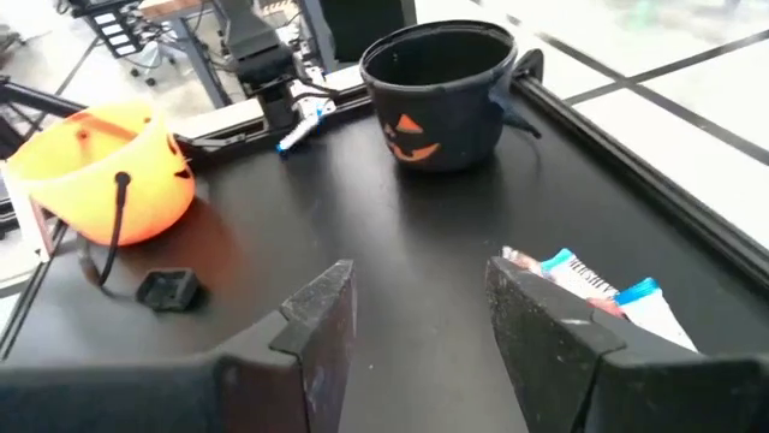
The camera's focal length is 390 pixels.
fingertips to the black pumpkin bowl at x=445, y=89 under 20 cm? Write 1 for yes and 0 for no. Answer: 0
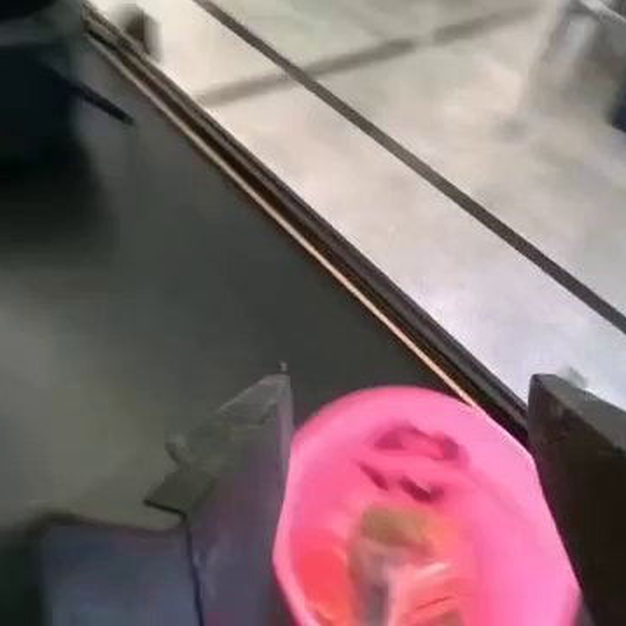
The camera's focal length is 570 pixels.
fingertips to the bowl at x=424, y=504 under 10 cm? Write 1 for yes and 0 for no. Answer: 0
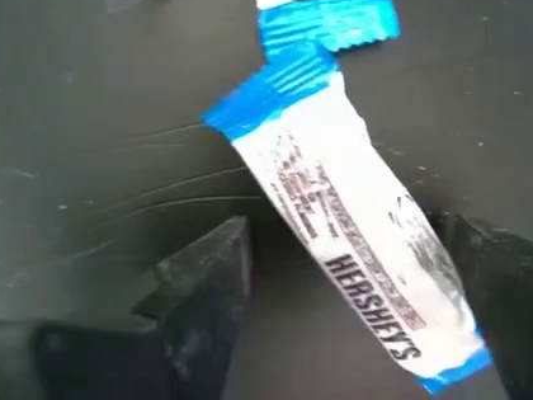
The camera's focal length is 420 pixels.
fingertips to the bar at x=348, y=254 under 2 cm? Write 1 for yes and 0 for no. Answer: 1
